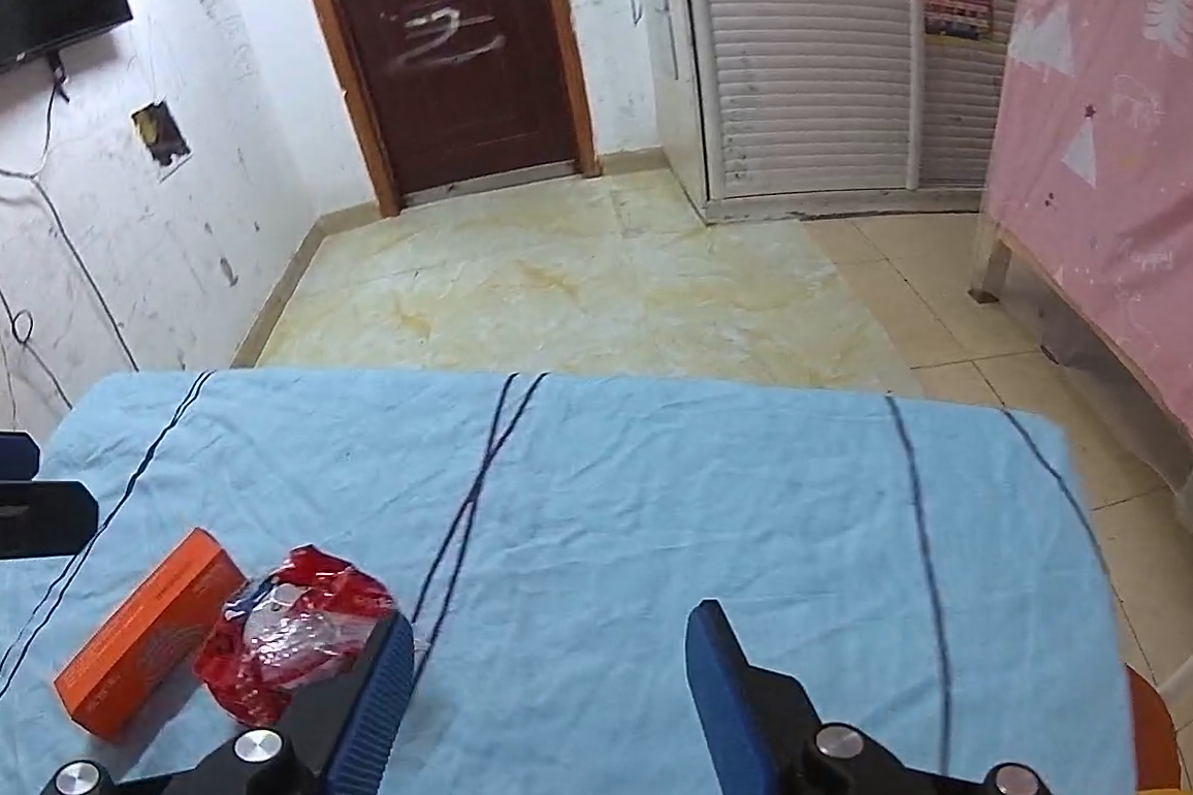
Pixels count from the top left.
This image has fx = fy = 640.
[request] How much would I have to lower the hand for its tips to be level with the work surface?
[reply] 5.8 cm
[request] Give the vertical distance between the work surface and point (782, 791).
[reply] 9.3 cm
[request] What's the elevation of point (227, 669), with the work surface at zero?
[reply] 3.0 cm
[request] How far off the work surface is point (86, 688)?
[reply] 2.6 cm
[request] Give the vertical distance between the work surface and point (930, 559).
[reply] 0.0 cm
